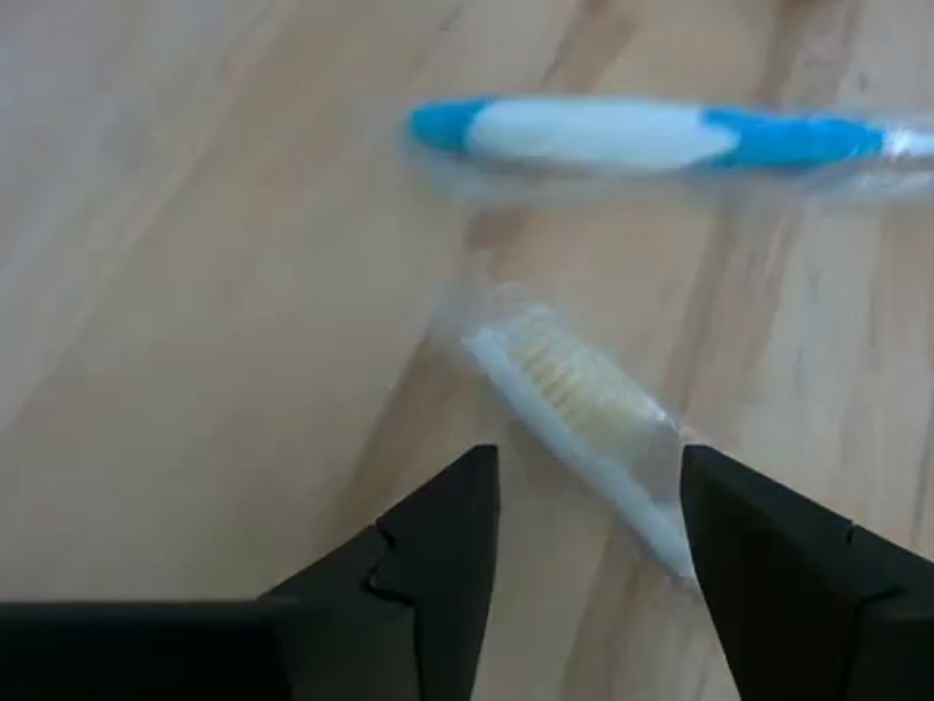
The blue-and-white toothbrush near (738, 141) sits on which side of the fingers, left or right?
To center on the blue-and-white toothbrush near (738, 141), the arm must translate right.
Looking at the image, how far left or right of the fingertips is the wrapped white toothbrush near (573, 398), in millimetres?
Taken left-right from the claw, the wrapped white toothbrush near (573, 398) is located 2 millimeters to the left.
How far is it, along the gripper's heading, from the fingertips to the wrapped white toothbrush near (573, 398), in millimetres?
Depth-wise, along the approach, the wrapped white toothbrush near (573, 398) lies in front of the fingers by 7 millimeters.
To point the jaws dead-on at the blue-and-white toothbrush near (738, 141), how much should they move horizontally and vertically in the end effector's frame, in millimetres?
To center the blue-and-white toothbrush near (738, 141) on the tool axis, the gripper moves 34 millimeters to the right and 53 millimeters up.
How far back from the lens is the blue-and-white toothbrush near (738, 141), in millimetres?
From the lens, the blue-and-white toothbrush near (738, 141) is about 132 millimeters away.
